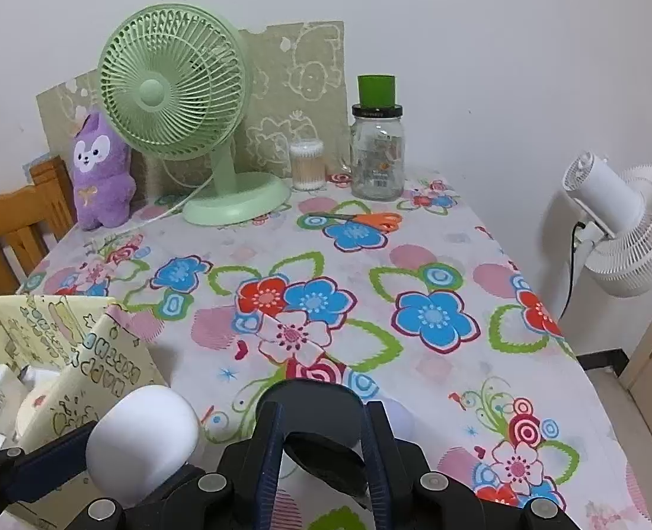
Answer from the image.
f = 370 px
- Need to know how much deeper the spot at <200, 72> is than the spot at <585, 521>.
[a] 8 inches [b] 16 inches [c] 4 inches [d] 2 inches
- [a]
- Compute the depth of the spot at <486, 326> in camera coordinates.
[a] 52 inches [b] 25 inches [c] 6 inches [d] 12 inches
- [d]
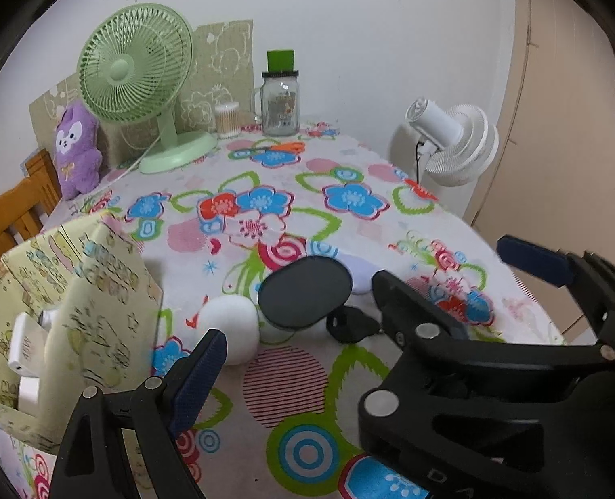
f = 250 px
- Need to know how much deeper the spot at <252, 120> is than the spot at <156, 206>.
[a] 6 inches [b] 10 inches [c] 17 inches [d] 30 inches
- [b]
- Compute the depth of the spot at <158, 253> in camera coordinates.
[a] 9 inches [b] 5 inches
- [a]
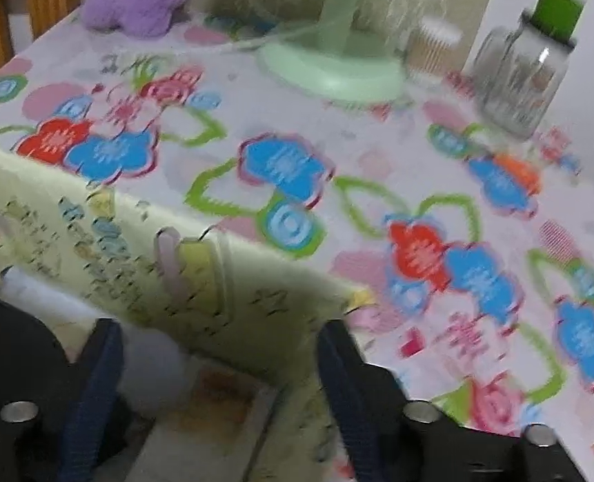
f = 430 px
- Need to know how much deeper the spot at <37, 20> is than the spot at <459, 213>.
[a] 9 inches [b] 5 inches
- [b]
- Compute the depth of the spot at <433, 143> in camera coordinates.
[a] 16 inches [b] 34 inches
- [a]
